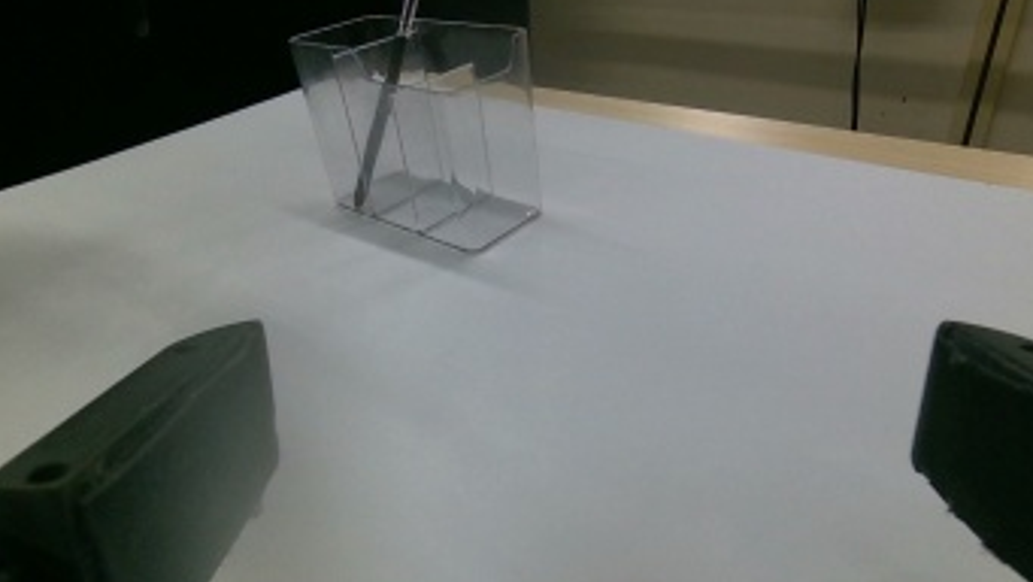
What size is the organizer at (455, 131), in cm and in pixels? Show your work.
True span: about 11.3 cm
Edges: (409, 31), (423, 231)
Span in the image = sqrt((423 - 409)^2 + (231 - 31)^2) = 200 px
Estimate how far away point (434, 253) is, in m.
0.349
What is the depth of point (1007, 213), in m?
0.323
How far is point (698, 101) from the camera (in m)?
1.578
